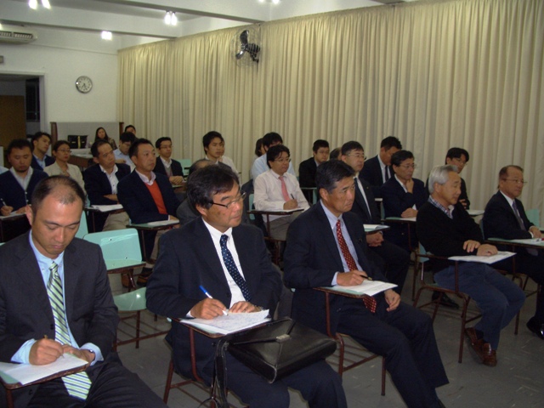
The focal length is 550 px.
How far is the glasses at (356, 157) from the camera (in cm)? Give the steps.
Edges: (346, 156), (365, 156)
Actual span ≈ 14.5 cm
Span in pixels = 365 − 346 = 19 px
Depth = focal length × actual span / span in pixels = 550 × 14.5 / 19 = 419.7 cm
